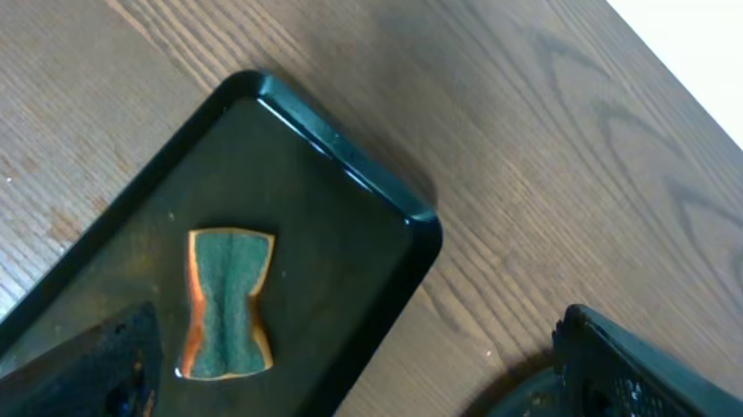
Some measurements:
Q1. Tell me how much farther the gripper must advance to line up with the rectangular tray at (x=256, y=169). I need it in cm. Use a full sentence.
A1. Ignoring sideways offset, the rectangular tray at (x=256, y=169) is ahead of the fingertips along the approach axis by 24.3 cm.

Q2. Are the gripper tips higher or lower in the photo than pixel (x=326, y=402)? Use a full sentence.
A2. In the photo, the gripper tips appear higher than pixel (x=326, y=402).

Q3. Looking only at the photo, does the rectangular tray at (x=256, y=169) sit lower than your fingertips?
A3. No.

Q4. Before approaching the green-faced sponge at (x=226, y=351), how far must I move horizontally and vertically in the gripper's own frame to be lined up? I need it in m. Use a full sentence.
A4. It's 0.082 m to the left and 0.170 m down in the gripper's frame.

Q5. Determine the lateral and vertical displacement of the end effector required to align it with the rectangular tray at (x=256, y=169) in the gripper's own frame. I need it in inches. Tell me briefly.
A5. You'd move 2.9 in to the left and 3.6 in down.

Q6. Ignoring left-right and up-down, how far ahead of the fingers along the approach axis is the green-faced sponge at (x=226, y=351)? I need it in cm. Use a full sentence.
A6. The fingertips would draw even with the green-faced sponge at (x=226, y=351) after a forward move of 14.7 cm.

